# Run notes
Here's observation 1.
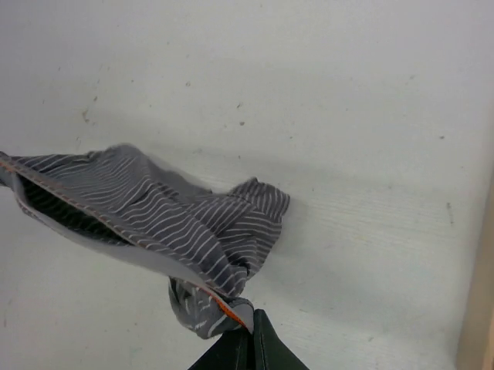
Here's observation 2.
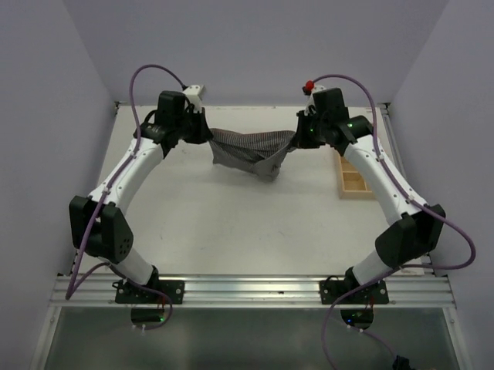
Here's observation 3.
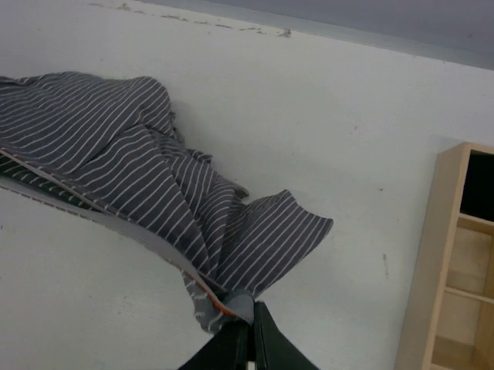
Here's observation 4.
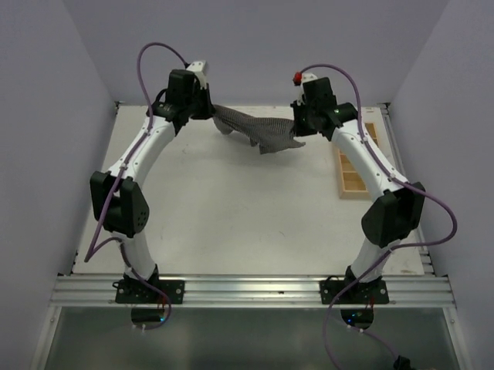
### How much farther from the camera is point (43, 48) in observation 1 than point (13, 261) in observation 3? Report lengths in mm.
74

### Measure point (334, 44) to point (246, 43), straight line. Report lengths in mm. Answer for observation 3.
105

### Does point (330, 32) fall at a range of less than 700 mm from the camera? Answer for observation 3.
yep

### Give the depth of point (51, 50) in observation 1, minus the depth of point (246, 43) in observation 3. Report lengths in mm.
80

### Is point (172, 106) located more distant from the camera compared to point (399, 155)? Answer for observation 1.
yep

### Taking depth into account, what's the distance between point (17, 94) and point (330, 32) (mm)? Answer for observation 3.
383

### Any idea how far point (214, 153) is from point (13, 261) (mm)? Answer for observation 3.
283

